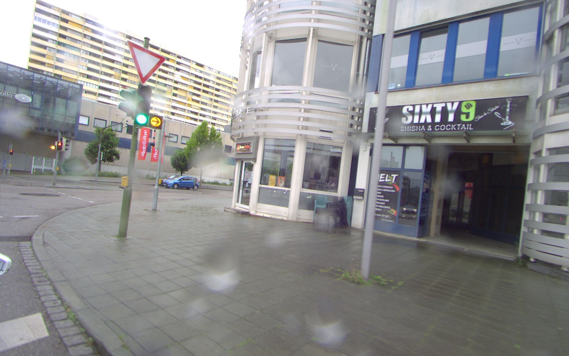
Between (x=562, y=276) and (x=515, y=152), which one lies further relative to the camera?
(x=515, y=152)

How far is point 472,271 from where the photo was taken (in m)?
6.03

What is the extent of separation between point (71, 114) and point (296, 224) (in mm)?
41765

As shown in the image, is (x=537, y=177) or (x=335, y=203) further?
(x=335, y=203)

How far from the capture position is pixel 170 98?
655cm

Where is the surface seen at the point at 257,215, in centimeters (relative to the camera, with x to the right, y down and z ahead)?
(-116, 119, 1217)

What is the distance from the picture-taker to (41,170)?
43.4 metres

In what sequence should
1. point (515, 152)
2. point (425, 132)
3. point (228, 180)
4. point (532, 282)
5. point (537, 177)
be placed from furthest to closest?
point (228, 180), point (515, 152), point (425, 132), point (537, 177), point (532, 282)

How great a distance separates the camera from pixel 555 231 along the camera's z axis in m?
6.25

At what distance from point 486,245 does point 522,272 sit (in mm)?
4395

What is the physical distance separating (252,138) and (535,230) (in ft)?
31.6

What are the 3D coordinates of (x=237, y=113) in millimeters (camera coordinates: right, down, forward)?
(-2200, -3198, 13443)

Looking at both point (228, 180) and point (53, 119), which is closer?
point (53, 119)

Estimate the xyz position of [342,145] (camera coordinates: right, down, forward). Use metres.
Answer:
(2.30, -1.56, 11.80)

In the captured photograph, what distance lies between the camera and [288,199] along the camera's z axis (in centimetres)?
1176

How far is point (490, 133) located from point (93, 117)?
5412 cm

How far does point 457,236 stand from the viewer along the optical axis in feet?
40.5

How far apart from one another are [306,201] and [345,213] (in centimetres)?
170

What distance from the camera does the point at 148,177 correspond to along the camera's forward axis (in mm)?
44003

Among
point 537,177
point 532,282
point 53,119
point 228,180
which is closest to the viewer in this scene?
point 532,282

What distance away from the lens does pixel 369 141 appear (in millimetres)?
10866

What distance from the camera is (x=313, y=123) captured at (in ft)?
36.6

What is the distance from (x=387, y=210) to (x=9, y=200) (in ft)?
43.5
